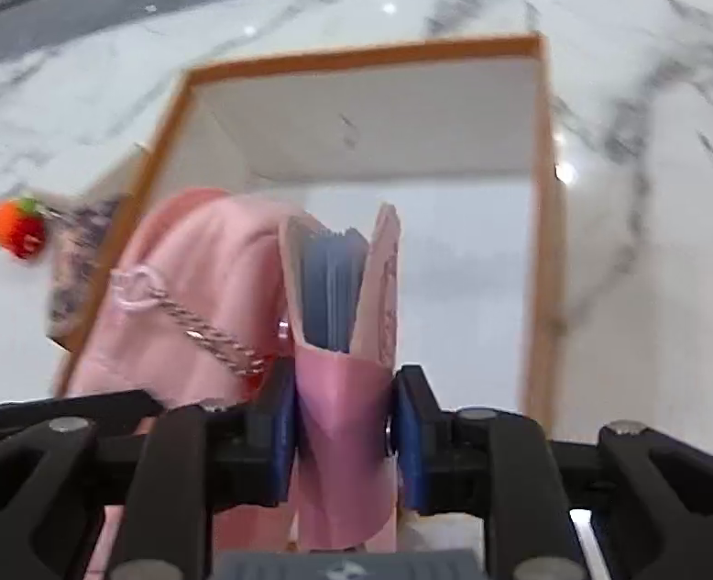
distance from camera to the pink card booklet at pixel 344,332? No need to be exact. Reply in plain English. It's 5 inches away.
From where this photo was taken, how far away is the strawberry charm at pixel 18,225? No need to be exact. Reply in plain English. Estimated at 20 inches.
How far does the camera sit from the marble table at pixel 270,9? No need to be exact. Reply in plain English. Somewhere near 23 inches.
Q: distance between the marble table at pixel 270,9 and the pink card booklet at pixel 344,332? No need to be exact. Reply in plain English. Looks like 21 inches.
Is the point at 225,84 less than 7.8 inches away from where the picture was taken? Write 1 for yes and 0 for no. 0
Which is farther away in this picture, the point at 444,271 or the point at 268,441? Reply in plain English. The point at 444,271 lies farther out.
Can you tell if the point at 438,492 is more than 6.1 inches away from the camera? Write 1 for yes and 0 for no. 0
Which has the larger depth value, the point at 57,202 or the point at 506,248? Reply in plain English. The point at 57,202 is the more distant one.
